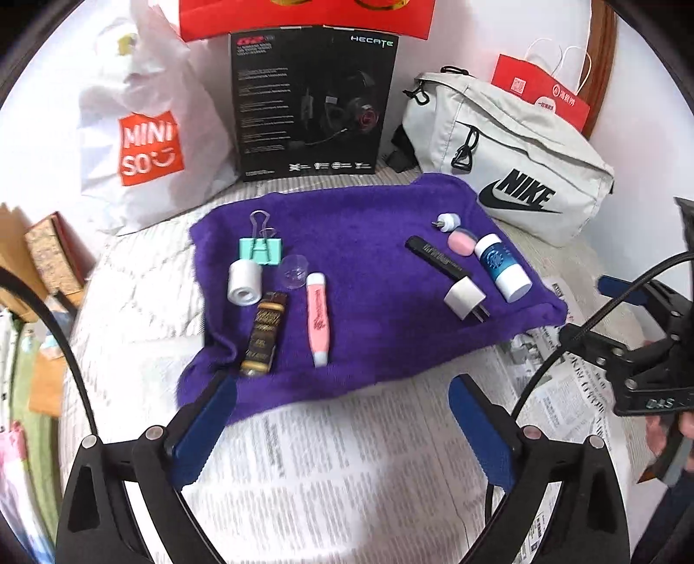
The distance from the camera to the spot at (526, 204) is 308 mm.
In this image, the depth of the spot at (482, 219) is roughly 302 mm.
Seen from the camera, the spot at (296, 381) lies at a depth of 168 mm.
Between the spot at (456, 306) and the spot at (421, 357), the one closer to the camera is the spot at (421, 357).
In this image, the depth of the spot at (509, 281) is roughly 238 mm.
